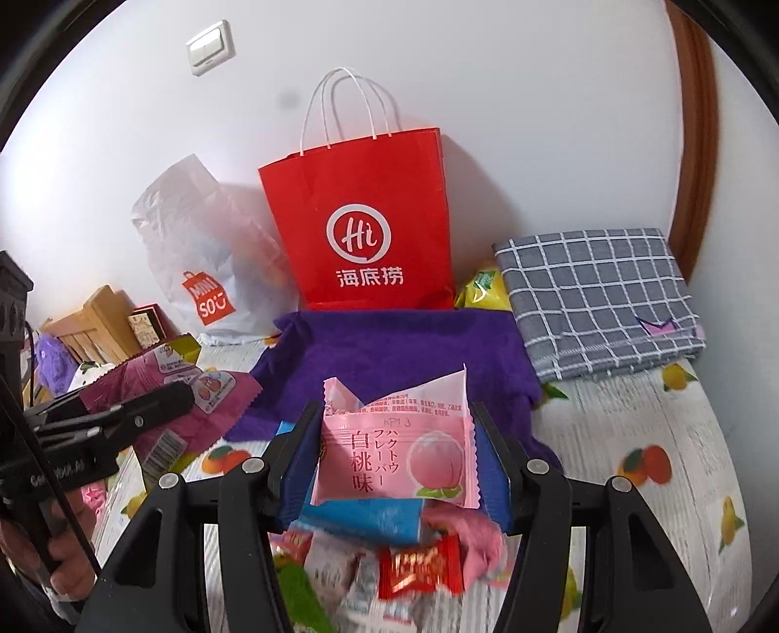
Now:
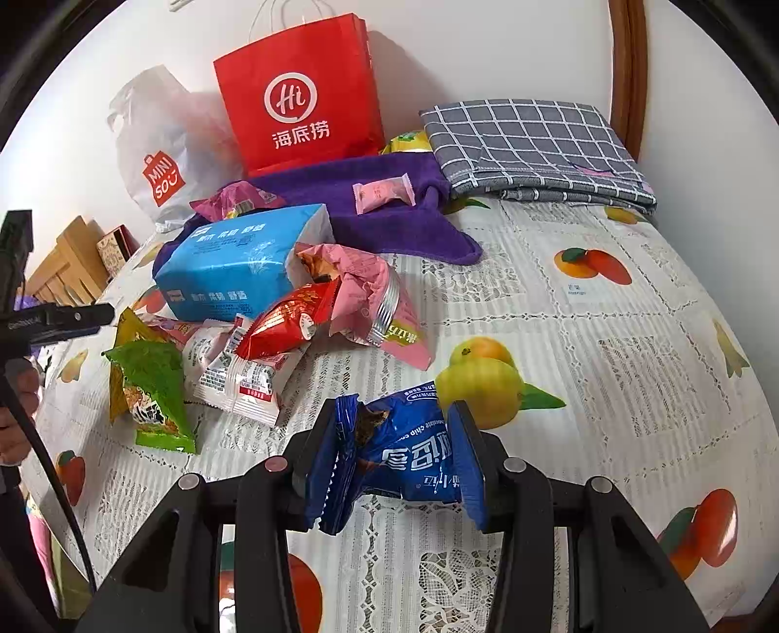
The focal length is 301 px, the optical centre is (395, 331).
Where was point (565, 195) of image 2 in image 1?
[632, 368]
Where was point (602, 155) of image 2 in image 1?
[664, 297]
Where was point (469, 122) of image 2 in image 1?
[545, 267]
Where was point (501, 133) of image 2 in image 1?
[577, 283]
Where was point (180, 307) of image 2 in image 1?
hidden
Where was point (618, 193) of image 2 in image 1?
[676, 353]
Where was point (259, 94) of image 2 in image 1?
[319, 222]
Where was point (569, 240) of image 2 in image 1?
[632, 438]
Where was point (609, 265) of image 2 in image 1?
[658, 462]
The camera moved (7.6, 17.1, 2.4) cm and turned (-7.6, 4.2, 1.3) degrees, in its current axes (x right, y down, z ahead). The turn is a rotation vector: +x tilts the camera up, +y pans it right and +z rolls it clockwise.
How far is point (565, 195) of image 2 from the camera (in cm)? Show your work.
Match in image 1: (632, 368)
Lens distortion: too large to triangulate
Estimated depth ~ 30.4 cm
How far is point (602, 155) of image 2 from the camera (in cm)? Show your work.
Match in image 1: (664, 297)
Lens distortion: too large to triangulate
Estimated depth ~ 33.3 cm
